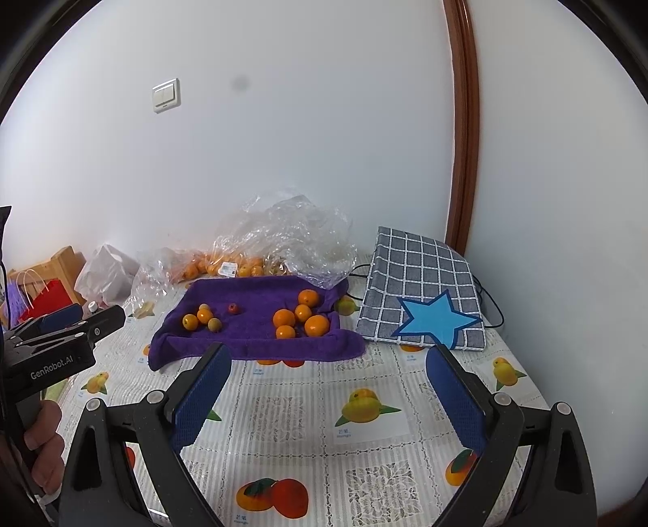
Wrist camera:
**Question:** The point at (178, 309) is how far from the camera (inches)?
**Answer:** 17.5 in.

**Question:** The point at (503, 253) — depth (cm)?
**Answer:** 48.8 cm.

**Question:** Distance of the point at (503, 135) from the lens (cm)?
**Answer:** 40.1 cm.

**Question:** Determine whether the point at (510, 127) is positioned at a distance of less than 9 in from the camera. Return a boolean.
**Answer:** False

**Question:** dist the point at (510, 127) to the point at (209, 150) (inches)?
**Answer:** 29.2 in.

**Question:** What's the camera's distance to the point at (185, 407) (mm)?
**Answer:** 65 mm.

